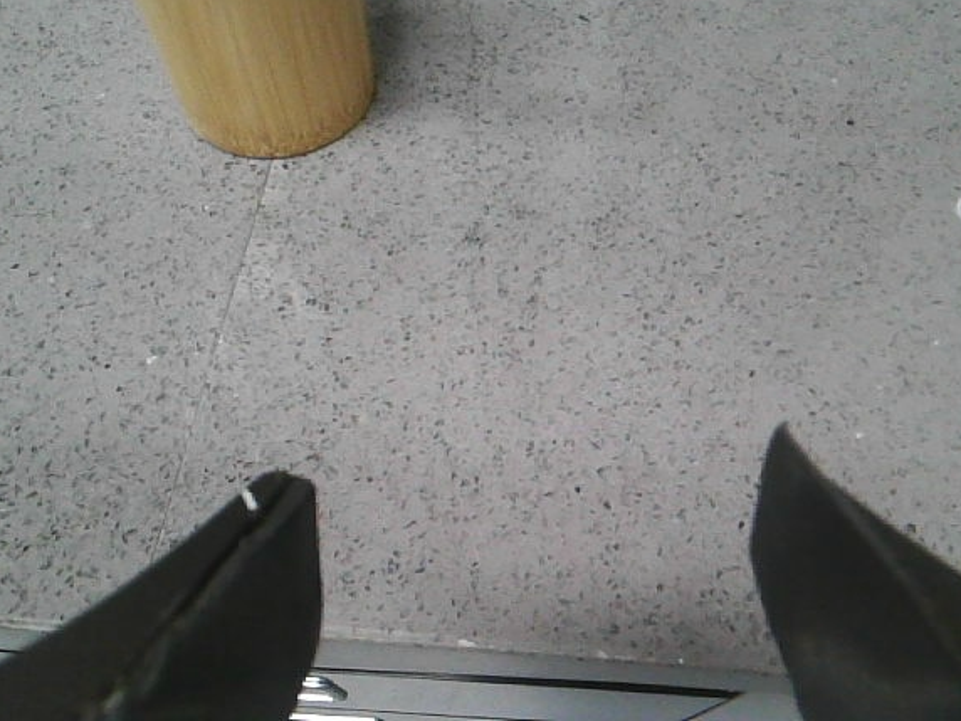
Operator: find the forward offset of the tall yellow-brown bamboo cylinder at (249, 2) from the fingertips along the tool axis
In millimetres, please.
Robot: 190 millimetres
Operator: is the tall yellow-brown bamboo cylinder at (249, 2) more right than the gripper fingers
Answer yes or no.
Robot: No
